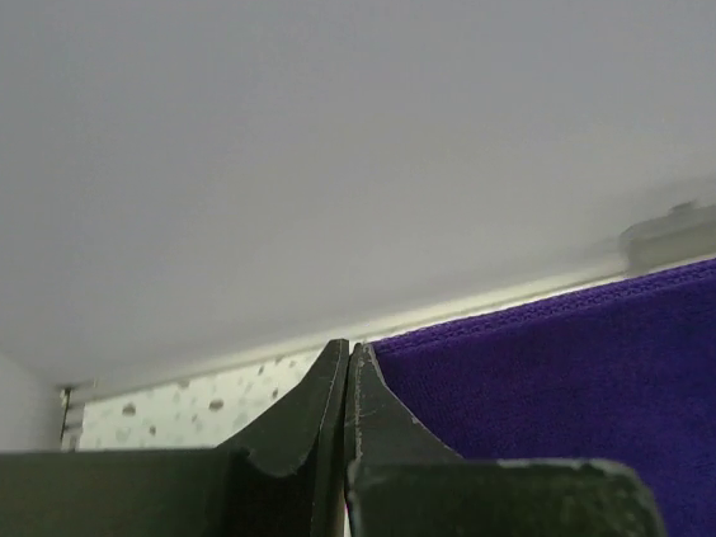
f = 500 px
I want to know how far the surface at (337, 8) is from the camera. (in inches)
15.2 in
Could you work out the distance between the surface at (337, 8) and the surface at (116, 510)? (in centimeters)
41.6 cm
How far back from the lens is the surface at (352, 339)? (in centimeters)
68.8 cm
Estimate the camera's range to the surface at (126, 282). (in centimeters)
57.2 cm
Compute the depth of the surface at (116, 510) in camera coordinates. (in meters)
0.032 m
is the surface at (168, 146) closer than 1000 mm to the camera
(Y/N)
Y
